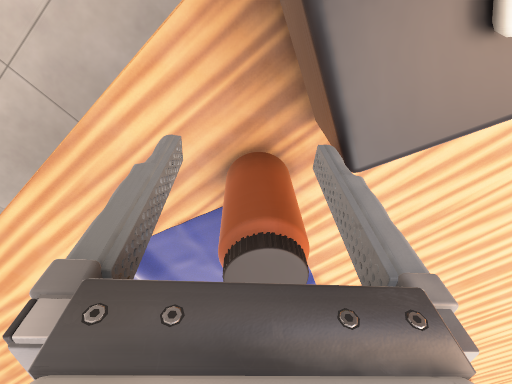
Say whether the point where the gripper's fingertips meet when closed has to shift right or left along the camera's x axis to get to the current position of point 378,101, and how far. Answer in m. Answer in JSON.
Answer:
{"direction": "right", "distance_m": 0.069}

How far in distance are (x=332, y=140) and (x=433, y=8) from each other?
0.273ft

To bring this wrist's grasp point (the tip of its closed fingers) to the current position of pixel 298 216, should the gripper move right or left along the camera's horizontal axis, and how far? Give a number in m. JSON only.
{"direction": "right", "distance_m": 0.035}

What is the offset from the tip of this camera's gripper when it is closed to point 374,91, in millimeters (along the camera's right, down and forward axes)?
(66, -28, -25)

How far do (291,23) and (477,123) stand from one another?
5.01 inches

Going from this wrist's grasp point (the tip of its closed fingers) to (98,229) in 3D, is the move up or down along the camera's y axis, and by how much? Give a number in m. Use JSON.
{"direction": "down", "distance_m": 0.036}

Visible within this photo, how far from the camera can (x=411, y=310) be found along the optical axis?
0.061 m

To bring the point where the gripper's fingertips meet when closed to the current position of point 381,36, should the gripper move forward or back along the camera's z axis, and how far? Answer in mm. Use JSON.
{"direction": "back", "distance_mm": 39}

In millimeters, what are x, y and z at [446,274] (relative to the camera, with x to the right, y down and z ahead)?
(270, 117, 383)

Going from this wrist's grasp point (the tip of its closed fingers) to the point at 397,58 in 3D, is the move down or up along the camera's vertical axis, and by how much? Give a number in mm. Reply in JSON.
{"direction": "up", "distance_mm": 41}

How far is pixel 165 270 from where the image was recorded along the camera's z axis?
355 mm

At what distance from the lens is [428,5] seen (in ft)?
0.398

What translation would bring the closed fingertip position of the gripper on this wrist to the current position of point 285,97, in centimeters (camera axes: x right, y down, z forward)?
(3.0, -5.9, 7.3)

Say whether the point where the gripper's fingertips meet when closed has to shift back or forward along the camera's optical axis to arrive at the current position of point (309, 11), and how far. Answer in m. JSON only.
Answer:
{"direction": "back", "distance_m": 0.043}

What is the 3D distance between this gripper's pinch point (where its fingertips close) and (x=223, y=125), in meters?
0.097

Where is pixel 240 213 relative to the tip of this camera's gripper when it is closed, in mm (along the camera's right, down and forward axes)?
(-7, 39, 21)

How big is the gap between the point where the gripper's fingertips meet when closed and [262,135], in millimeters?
97

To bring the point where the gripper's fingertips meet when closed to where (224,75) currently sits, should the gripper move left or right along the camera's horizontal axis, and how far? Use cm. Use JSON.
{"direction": "left", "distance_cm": 2.3}

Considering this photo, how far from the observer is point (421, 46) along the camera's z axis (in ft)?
0.427

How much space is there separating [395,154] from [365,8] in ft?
0.263
